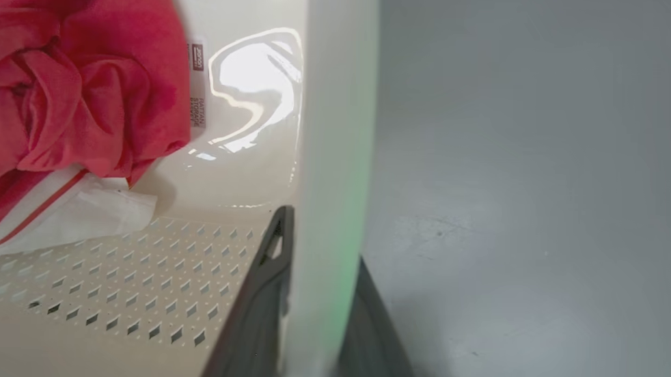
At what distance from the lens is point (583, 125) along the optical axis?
259mm

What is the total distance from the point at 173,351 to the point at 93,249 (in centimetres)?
9.8

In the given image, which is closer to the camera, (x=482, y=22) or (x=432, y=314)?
(x=482, y=22)

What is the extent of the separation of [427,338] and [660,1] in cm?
33.3

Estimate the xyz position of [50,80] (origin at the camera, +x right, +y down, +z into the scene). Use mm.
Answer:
(-143, -54, 155)

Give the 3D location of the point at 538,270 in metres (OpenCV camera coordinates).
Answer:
(0.180, 0.073, 0.315)

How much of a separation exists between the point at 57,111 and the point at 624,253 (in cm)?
41.5

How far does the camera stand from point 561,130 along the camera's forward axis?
0.26 metres

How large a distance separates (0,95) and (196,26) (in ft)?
0.37

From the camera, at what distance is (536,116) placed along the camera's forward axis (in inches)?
10.29

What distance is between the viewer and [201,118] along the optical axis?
229 mm

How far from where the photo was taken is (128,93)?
0.638 ft

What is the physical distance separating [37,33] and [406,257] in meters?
0.32

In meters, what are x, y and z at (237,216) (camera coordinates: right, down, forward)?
(-0.071, 0.020, 0.239)

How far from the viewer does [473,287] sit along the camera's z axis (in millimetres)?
334

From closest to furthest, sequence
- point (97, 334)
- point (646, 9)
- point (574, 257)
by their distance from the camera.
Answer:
point (97, 334), point (646, 9), point (574, 257)

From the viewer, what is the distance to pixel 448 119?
0.891 feet

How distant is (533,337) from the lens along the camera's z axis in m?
0.35

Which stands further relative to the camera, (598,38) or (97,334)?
(598,38)

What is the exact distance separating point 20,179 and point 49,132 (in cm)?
4.1

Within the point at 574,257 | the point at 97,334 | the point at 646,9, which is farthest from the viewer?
the point at 574,257

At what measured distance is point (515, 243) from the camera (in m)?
0.31
